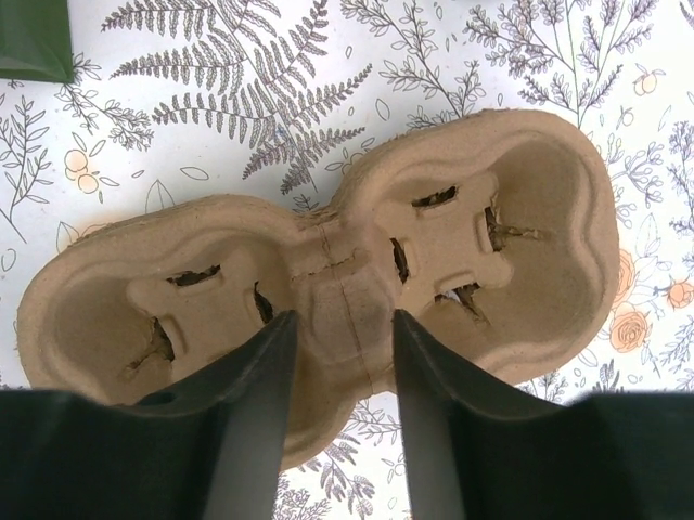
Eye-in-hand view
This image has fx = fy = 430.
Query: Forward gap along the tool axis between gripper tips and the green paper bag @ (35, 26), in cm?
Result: About 7.7 cm along the axis.
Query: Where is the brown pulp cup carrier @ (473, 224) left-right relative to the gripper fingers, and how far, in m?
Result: Just about 0.058 m right.
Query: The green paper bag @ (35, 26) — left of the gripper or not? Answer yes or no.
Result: Yes.
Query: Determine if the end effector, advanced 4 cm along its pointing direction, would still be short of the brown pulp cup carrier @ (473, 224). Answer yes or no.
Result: Yes.
